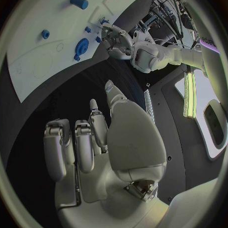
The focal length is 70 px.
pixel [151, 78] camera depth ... 214.4 cm.
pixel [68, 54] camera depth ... 17.1 cm.
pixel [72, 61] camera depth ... 22.2 cm.
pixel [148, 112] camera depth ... 181.6 cm.
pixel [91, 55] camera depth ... 32.5 cm.
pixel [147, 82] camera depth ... 228.9 cm.
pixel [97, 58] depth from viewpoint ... 48.5 cm.
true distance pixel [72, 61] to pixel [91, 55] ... 14.7 cm.
